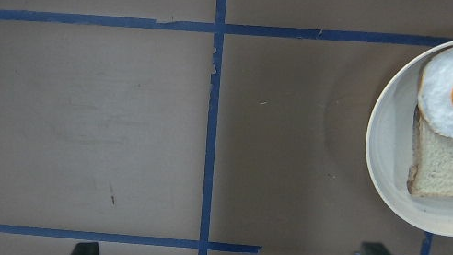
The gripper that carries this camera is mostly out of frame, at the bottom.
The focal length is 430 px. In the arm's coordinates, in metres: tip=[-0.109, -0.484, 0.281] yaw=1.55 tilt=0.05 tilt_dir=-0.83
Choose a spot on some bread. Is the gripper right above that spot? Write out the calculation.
Bread: at (447, 168)
Spot straight below the gripper: (217, 112)
Offset right in the image ≈ 0.232 m
Offset up in the image ≈ -0.057 m
Image right, in the arm's axes = (cos(yaw), sin(yaw)) = (cos(1.55), sin(1.55)) = (0.021, 1.000)
Image up, in the arm's axes = (-sin(yaw), cos(yaw)) = (-1.000, 0.021)
Move = offset right * image right + offset up * image up = 0.232 * (0.021, 1.000) + (-0.057) * (-1.000, 0.021) = (0.062, 0.231) m
New position = tip + move = (-0.109, -0.484) + (0.062, 0.231) = (-0.047, -0.253) m
Distance to move = sqrt(0.062^2 + 0.231^2) = 0.239 m
Lined up (within 0.02 m)? 0.239 >= 0.02, so no
